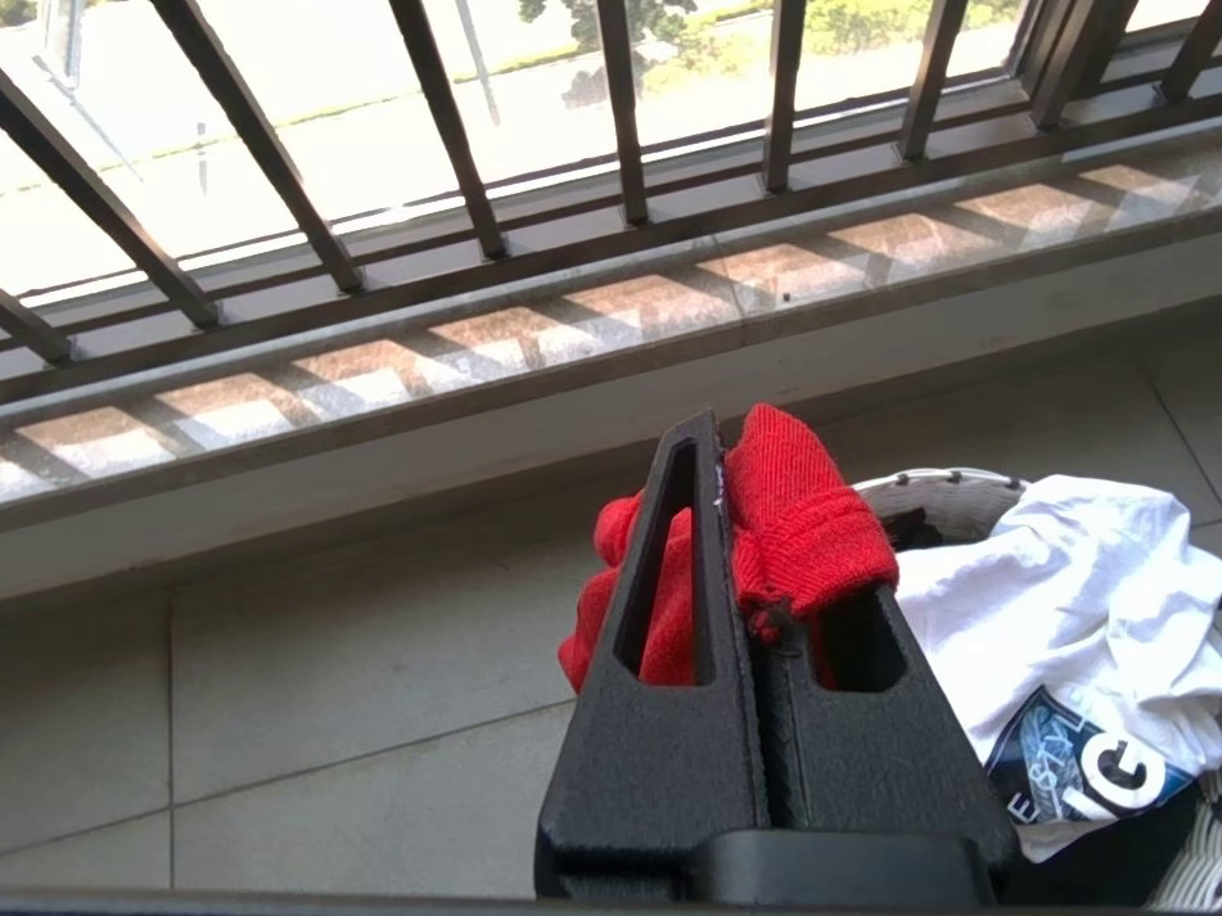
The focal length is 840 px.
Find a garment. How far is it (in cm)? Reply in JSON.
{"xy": [1060, 612], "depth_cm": 53.6}
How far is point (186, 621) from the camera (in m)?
0.931
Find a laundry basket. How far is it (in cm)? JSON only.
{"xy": [963, 499], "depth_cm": 60.8}
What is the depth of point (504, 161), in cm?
69.0
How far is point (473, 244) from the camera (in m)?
0.711
